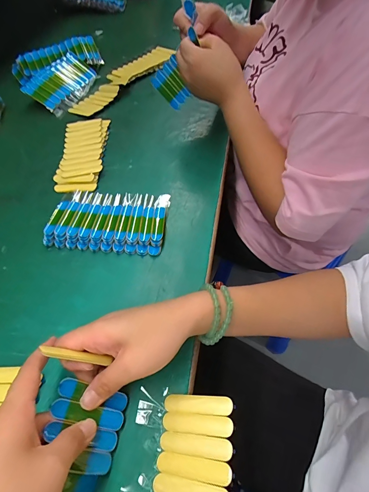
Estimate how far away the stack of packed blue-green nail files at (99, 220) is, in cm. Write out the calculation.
Edge pixels: (48, 221), (165, 229)
True size ~ 16.0 cm
Size in the image = sqrt((165 - 48)**2 + (229 - 221)**2) = 117 px
Focal length ~ 290 px
Depth = focal length * true size / size in the image = 290 * 16.0 / 117 = 39.7 cm
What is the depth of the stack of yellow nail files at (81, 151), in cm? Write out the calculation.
Edge pixels: (87, 120), (74, 192)
True size ~ 12.1 cm
Size in the image = sqrt((87 - 74)**2 + (192 - 120)**2) = 73 px
Depth = focal length * true size / size in the image = 290 * 12.1 / 73 = 48.1 cm
